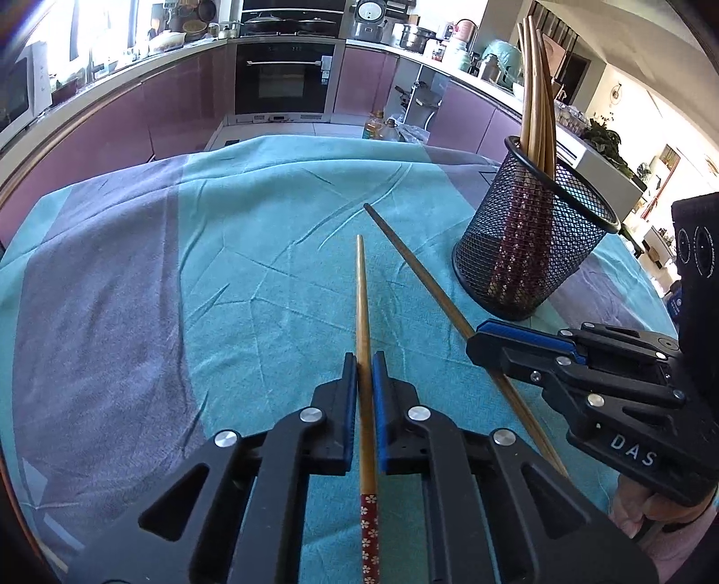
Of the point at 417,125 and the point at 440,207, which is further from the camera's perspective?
the point at 417,125

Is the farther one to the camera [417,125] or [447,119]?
[417,125]

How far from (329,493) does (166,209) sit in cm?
19.1

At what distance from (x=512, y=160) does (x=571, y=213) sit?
0.137 ft

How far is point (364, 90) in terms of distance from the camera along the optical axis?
1766 millimetres

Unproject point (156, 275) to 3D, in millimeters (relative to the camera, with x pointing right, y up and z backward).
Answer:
(-117, 8, -126)

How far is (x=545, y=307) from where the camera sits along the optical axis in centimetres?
17.4

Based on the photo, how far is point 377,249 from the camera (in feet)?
0.564

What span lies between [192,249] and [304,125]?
2.166 meters

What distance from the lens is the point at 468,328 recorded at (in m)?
0.139

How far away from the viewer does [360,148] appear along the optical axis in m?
0.236

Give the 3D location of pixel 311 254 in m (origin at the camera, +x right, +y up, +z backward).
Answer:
(-0.029, 0.020, -0.159)

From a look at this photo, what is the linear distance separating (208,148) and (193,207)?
1813 mm

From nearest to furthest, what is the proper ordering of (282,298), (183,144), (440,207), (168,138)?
(282,298) < (440,207) < (168,138) < (183,144)

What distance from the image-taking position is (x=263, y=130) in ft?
5.674

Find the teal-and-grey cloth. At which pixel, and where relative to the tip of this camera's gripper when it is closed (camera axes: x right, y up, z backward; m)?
[270, 279], offset (-0.049, 0.040, -0.012)

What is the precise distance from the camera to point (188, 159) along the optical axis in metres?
0.198

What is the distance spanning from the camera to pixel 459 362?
0.444 feet
